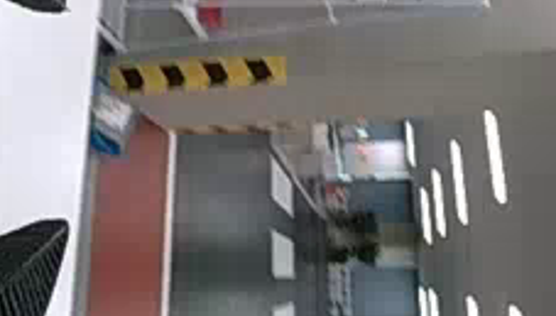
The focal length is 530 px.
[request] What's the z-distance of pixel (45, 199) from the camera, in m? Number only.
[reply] 0.49
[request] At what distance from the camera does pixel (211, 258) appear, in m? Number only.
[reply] 4.05
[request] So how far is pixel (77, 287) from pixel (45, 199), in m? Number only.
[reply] 1.80
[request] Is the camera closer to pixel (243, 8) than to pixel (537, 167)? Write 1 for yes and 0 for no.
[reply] 1
